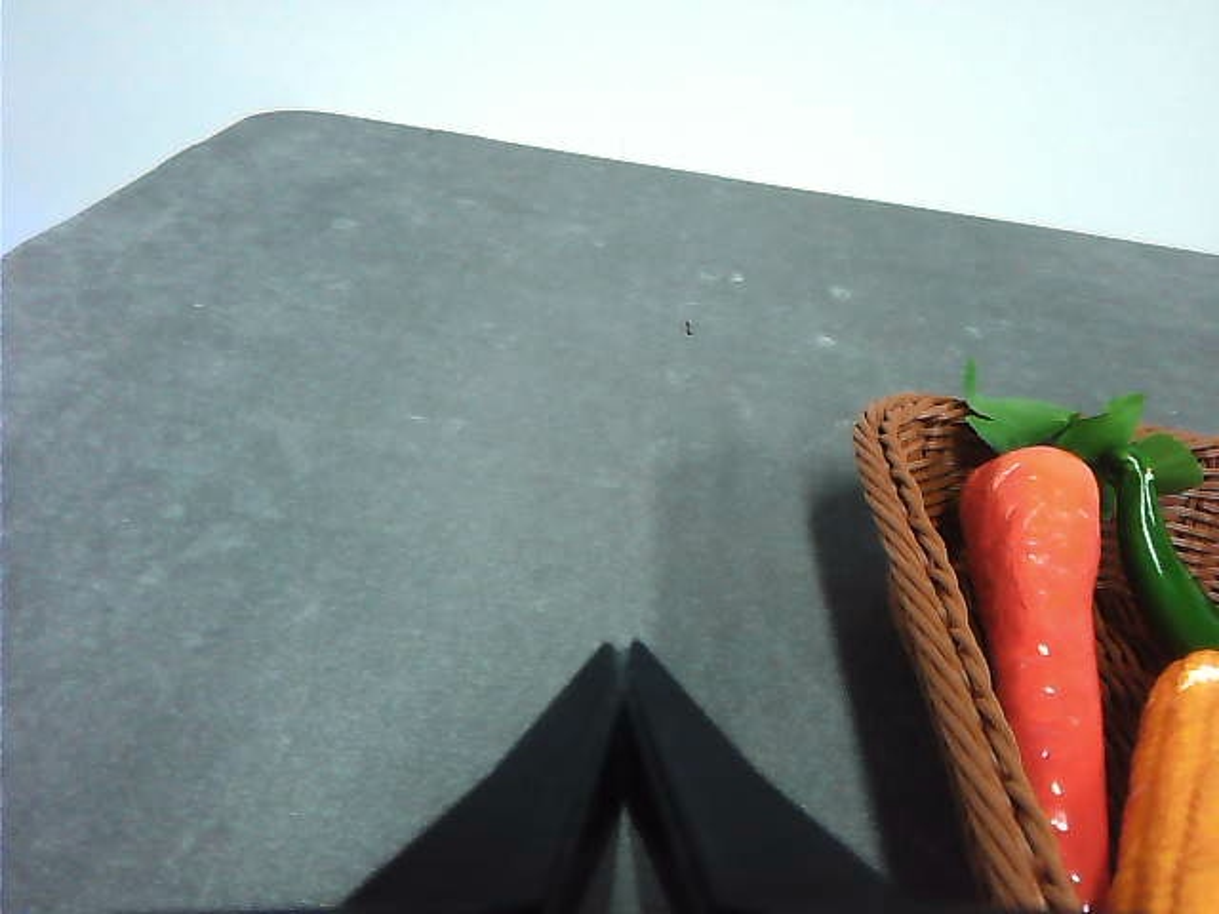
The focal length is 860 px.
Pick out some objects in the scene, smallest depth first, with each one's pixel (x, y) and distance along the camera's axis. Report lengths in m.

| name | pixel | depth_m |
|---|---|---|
| orange corn cob | [1168, 863] | 0.191 |
| red chili pepper | [1031, 528] | 0.262 |
| green chili pepper | [1174, 600] | 0.280 |
| brown wicker basket | [915, 454] | 0.306 |

